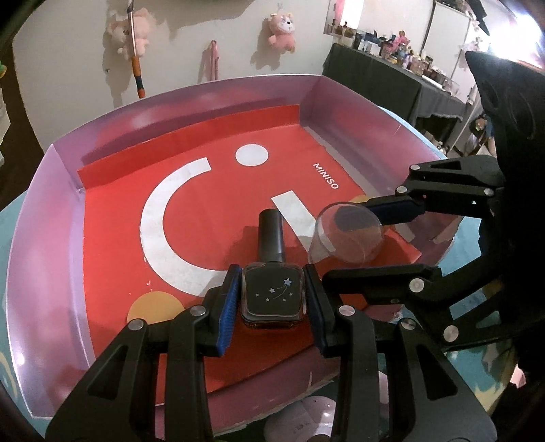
The distance between the lens and the spot at pixel (191,238) is 14.5cm.
The distance between the lens and the spot at pixel (233,114) is 19.6cm.
The distance between the lens and the spot at pixel (401,306) is 8.9cm.
The distance between the lens and the spot at pixel (120,116) is 13.9cm.
